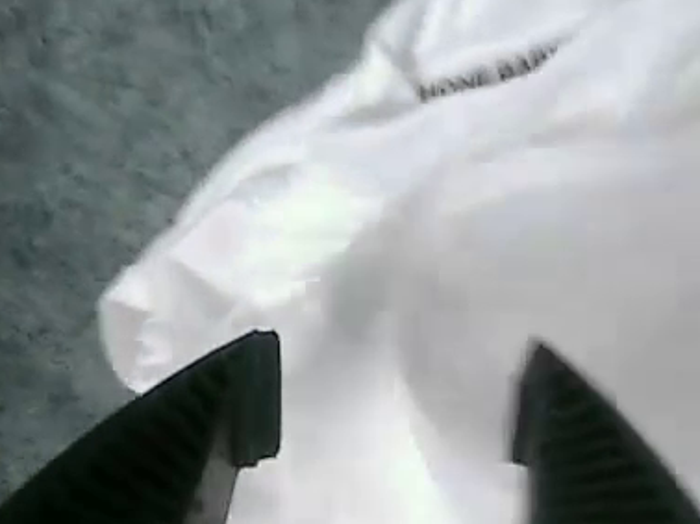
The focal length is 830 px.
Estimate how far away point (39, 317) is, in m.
0.18
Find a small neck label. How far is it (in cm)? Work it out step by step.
Location: (532, 60)
Edges: (419, 97), (555, 53)
Size in pixels = √((555 - 419)² + (97 - 53)²) = 143 px
True size ≈ 2.4 cm
Distance from the camera = focal length × true size / size in pixels = 830 × 2.4 / 143 = 13.9 cm
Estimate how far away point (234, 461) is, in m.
0.12
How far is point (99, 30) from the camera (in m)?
0.15
